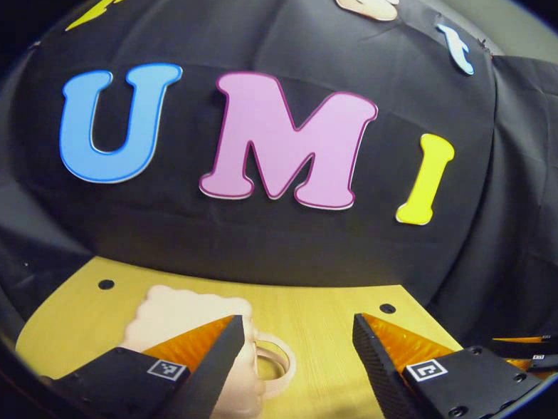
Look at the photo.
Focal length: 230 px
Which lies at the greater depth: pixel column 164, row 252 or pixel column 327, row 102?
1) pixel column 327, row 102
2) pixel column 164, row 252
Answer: 2) pixel column 164, row 252
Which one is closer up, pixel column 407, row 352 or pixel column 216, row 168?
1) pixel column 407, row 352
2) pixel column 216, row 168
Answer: 1) pixel column 407, row 352
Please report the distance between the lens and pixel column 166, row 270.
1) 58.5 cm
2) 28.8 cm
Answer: 1) 58.5 cm
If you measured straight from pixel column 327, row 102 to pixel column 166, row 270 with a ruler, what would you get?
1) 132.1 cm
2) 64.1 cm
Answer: 2) 64.1 cm
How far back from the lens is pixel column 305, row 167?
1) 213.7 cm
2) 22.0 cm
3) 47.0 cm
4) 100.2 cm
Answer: 3) 47.0 cm
